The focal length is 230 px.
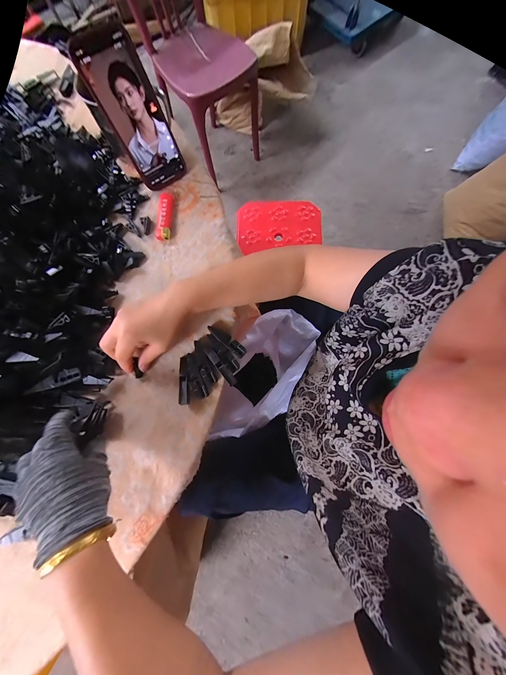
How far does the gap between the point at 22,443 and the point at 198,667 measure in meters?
0.298

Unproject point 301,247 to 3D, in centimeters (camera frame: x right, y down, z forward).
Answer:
(7.5, -13.8, 34.7)

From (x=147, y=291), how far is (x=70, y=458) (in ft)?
0.747

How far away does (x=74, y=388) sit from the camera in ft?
1.007

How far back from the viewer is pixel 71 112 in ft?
1.325

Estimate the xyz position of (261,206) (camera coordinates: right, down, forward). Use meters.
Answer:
(0.027, -0.413, 0.714)

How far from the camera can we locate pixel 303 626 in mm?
872

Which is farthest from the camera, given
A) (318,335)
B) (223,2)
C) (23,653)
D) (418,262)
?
(223,2)

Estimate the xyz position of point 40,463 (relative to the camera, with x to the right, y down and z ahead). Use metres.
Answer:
(-0.210, 0.124, 0.223)

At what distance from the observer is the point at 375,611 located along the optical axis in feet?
0.497

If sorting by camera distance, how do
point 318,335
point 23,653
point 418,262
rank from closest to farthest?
point 418,262 → point 23,653 → point 318,335

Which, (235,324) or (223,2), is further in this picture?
(223,2)

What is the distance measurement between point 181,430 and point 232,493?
0.586ft

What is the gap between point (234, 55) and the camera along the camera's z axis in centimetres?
70.1

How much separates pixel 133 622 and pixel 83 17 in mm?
2066

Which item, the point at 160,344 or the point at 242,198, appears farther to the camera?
the point at 242,198

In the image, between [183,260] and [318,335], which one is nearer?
[183,260]

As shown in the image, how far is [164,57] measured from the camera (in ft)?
2.528

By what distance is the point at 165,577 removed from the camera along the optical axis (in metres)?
0.769

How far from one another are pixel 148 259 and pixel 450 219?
1.365 metres

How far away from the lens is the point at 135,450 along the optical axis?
305 millimetres

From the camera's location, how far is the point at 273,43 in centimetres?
71.5

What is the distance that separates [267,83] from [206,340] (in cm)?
111.6
